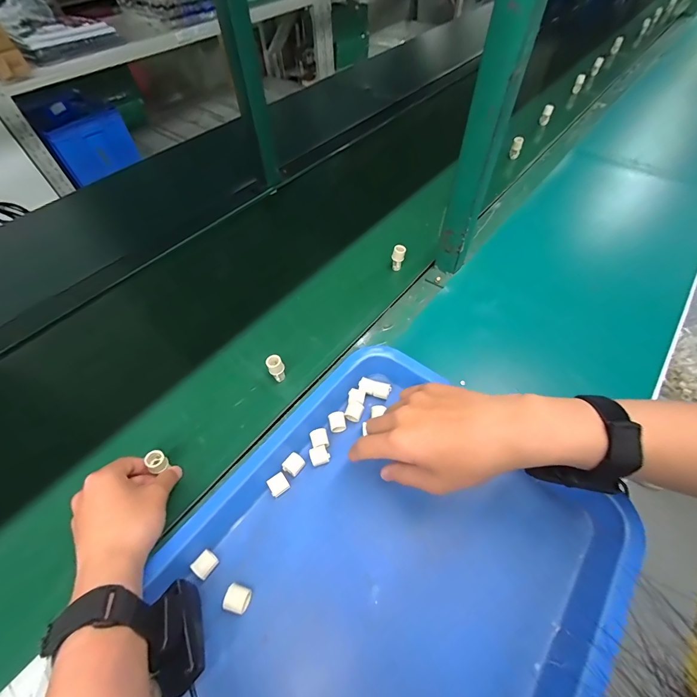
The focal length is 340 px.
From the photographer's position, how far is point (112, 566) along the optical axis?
0.259 metres

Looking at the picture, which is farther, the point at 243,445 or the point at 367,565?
the point at 243,445

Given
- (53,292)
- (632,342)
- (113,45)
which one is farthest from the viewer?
(113,45)

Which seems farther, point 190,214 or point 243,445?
point 190,214

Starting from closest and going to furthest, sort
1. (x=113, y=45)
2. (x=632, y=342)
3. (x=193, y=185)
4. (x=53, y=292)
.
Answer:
(x=632, y=342), (x=53, y=292), (x=193, y=185), (x=113, y=45)

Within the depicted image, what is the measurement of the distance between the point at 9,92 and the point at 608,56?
7.685 ft

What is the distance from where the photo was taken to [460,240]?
0.512 m

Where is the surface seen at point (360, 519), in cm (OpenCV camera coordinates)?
(1.3, 18.9, 37.6)

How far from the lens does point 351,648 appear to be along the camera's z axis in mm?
324

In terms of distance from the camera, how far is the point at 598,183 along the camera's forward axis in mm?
728

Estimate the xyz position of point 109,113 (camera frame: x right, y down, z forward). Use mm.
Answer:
(-1197, -1176, 1708)

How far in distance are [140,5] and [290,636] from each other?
2847 millimetres

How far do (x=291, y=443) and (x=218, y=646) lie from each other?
0.603 ft

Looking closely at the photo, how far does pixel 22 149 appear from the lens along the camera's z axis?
59.34 inches

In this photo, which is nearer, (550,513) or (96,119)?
(550,513)

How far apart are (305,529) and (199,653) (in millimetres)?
133

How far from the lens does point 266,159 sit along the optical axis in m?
0.712

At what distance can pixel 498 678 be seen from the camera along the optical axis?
0.297 meters

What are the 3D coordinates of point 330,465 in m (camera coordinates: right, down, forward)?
(-0.020, 0.134, 0.393)

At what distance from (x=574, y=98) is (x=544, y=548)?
130.4 cm

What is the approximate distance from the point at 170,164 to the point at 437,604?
124.6cm

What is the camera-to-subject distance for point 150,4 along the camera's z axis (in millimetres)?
1765

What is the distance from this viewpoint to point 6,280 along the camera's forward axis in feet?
2.626
